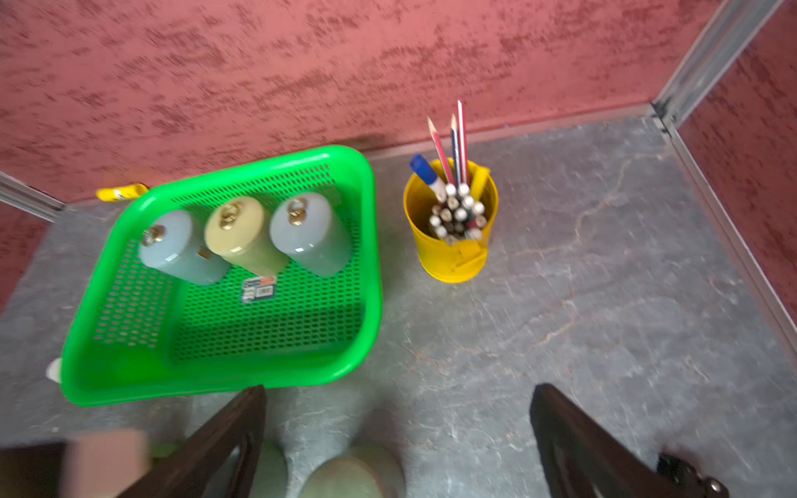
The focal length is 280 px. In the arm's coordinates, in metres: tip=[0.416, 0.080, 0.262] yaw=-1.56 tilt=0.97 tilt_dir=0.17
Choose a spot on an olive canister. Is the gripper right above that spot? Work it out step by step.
Olive canister: at (236, 229)
Where the gripper would land: (443, 404)
Offset right in the image ≈ -0.232 m
Offset up in the image ≈ 0.176 m
Image right, in the arm's axes = (cos(yaw), sin(yaw)) = (cos(-1.56), sin(-1.56)) = (0.011, -1.000)
Image up, in the arm's axes = (-sin(yaw), cos(yaw)) = (1.000, 0.011)
Move = offset right * image right + offset up * image up = -0.232 * (0.011, -1.000) + 0.176 * (1.000, 0.011) = (0.173, 0.234) m
Target = tip + move = (0.416, 0.080) + (0.173, 0.234) = (0.589, 0.314) m
Length of the move = sqrt(0.173^2 + 0.234^2) = 0.291 m
Lined up (within 0.02 m)? 0.291 >= 0.02, so no
